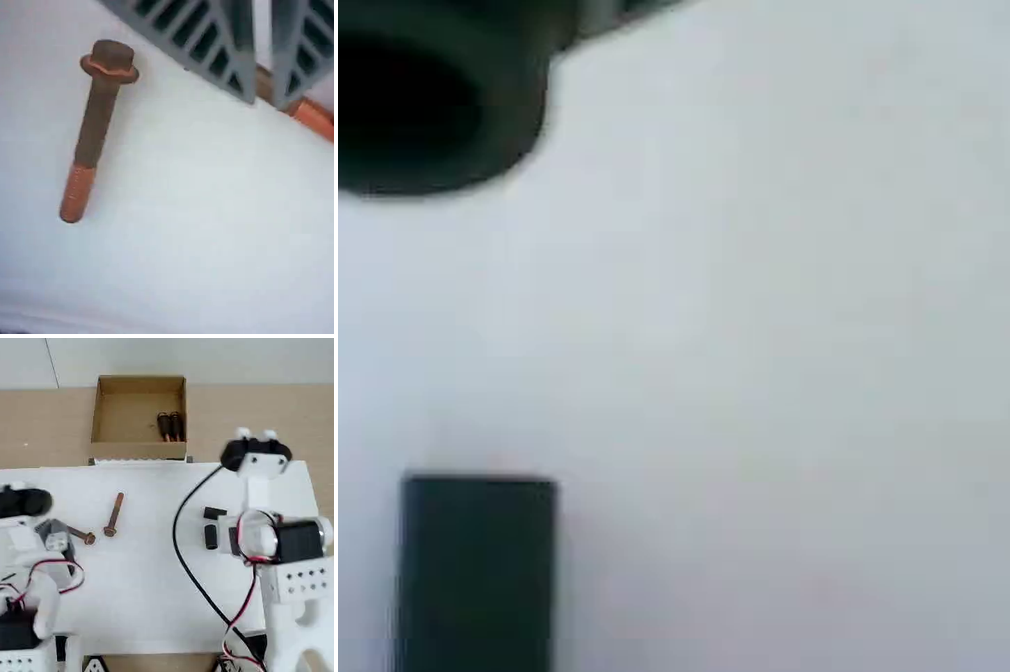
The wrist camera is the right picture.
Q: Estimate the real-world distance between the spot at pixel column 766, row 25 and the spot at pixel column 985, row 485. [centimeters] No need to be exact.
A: 15 centimeters.
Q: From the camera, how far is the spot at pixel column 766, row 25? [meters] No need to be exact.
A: 0.25 meters.
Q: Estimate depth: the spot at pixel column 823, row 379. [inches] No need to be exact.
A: 10 inches.
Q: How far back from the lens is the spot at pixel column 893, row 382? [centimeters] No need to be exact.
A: 25 centimeters.
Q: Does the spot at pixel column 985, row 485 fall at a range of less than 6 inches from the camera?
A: No.
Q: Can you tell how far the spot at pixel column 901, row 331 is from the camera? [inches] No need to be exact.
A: 10 inches.
